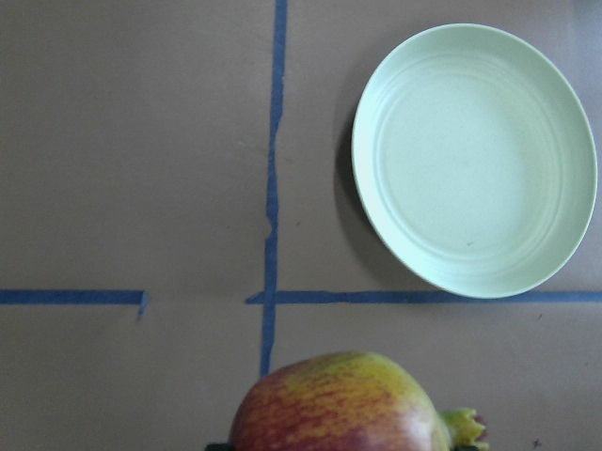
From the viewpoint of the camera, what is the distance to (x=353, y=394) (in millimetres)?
135

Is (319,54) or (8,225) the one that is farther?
(319,54)

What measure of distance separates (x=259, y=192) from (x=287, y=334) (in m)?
0.113

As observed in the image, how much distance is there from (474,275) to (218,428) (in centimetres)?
23.5

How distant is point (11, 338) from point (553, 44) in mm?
527

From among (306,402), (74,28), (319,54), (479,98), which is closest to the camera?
(306,402)

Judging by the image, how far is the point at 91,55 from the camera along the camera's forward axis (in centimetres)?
32.5

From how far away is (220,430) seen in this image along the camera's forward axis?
0.319m

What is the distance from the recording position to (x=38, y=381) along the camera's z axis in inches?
11.63

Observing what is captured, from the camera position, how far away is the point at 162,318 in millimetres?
318

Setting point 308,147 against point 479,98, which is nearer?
point 308,147

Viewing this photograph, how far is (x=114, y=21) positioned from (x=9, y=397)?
0.280m

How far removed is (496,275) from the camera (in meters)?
0.366

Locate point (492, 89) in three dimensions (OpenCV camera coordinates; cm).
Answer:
(17.3, -12.2, 39.5)

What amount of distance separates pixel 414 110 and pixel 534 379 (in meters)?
0.259

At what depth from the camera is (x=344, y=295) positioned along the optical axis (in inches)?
13.83

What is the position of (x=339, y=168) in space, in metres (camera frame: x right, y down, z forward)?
(0.031, -0.046, 0.361)

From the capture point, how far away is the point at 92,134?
32.0 centimetres

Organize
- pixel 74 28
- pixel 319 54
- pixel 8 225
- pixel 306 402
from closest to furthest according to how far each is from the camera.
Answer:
pixel 306 402, pixel 8 225, pixel 74 28, pixel 319 54

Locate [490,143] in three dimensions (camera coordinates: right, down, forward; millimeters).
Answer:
(169, -72, 389)

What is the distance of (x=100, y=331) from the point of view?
30.7 cm

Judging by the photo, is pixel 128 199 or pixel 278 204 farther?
pixel 278 204

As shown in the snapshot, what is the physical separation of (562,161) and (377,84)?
0.624 ft
